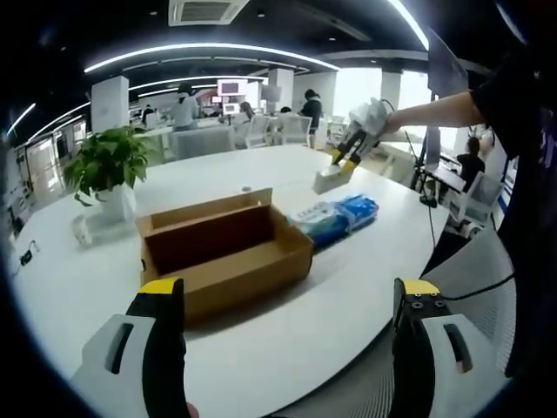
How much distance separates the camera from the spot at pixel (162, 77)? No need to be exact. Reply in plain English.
The spot at pixel (162, 77) lies at roughly 407 cm from the camera.
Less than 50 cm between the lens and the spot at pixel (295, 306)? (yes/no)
yes
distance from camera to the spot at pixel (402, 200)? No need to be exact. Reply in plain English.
The spot at pixel (402, 200) appears at a camera distance of 67 cm.
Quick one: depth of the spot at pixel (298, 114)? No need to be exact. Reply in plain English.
The camera depth at the spot at pixel (298, 114) is 317 cm.
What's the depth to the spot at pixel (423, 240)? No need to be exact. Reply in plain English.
Relative to the camera, the spot at pixel (423, 240) sits at a depth of 44 cm.
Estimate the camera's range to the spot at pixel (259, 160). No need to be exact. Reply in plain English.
The range from the camera to the spot at pixel (259, 160) is 98 cm.
